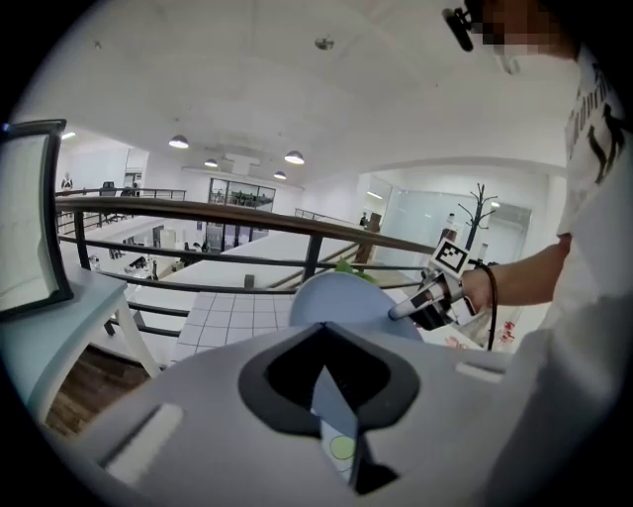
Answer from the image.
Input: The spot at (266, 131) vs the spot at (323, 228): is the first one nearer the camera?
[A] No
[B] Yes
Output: [A] No
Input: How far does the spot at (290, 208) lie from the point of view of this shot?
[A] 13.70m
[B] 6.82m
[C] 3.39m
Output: [B] 6.82m
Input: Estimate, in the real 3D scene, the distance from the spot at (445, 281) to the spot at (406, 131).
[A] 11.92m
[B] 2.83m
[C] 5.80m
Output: [B] 2.83m
